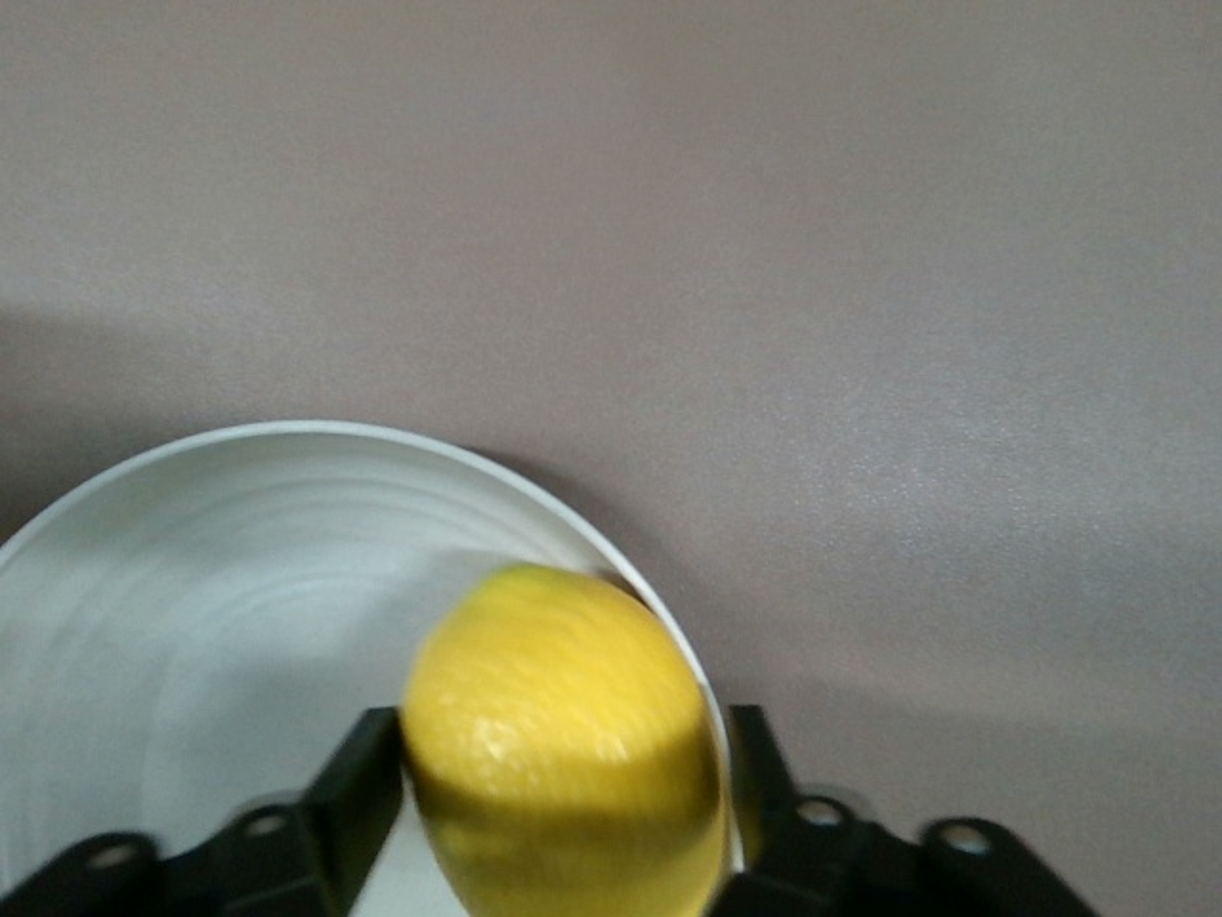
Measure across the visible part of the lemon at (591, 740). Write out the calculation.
Physical span ≈ 6.1 cm
Edge pixels: (403, 740), (716, 740)
Span in the image = 716 − 403 = 313 px
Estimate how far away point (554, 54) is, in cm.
19.3
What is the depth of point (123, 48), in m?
0.20
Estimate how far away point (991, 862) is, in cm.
9.7
